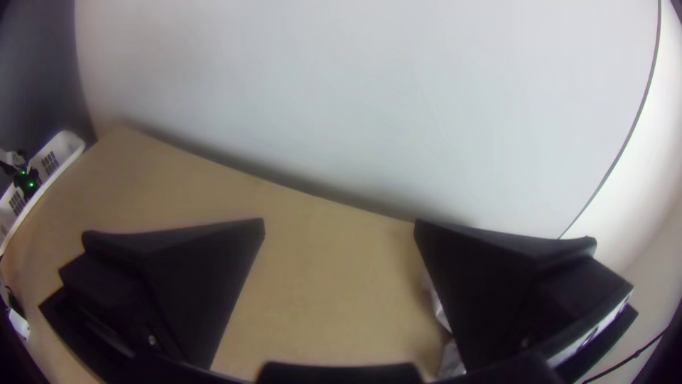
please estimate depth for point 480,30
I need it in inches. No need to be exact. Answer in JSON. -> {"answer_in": 13}
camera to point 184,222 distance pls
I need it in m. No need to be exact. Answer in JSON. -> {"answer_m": 0.37}
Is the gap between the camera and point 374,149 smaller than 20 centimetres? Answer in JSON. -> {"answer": false}
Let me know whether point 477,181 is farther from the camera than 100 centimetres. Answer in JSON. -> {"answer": false}
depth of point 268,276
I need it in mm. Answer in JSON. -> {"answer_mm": 337}
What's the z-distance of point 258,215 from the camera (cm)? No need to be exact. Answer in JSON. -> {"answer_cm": 43}
